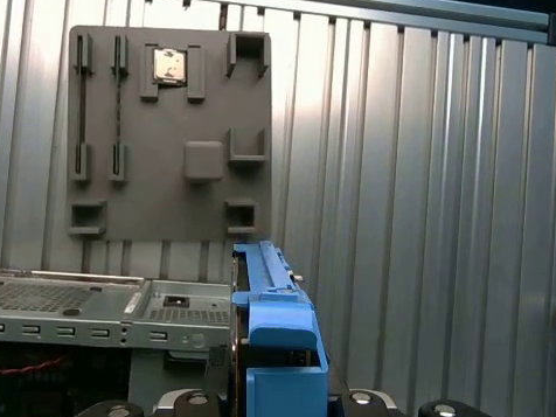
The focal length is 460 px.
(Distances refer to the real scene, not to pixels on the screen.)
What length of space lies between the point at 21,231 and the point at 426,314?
441mm

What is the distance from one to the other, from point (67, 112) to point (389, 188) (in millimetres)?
353

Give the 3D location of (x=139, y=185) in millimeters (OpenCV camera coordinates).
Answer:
(-141, -24, 460)

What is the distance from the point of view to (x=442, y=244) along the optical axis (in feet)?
1.748

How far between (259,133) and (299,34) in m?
0.124

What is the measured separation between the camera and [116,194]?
0.456 metres

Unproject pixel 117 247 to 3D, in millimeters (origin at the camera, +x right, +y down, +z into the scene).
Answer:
(-165, 39, 466)

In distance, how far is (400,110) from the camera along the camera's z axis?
522 millimetres

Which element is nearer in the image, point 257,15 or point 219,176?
point 219,176

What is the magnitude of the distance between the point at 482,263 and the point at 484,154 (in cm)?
12.4

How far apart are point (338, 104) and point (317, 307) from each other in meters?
0.223

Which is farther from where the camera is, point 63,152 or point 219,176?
point 63,152

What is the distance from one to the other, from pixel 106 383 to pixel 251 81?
0.337 m

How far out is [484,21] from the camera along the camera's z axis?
21.18 inches

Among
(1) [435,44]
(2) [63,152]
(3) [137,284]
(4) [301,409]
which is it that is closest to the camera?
(4) [301,409]

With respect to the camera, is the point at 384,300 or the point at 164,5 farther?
the point at 384,300

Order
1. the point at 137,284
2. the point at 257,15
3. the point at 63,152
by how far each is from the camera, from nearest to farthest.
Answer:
the point at 137,284
the point at 63,152
the point at 257,15

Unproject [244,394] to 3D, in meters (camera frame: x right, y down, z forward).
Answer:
(-0.008, 0.045, 0.112)

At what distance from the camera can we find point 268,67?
0.468 meters

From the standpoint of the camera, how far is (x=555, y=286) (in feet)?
1.833

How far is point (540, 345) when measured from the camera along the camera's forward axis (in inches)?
21.89

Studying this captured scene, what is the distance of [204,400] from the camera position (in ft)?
0.359

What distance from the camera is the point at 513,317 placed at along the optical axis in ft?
1.803
